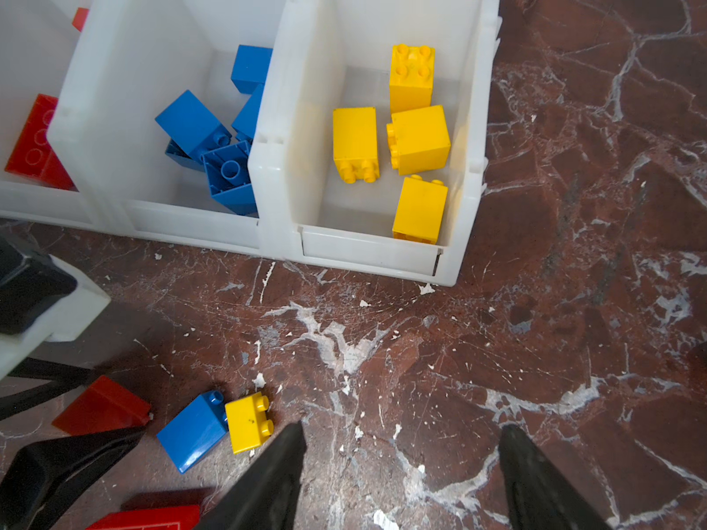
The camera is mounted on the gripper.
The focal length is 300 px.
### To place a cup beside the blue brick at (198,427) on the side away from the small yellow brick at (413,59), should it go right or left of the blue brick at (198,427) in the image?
left

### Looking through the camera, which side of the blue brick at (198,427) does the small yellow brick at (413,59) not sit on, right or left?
left

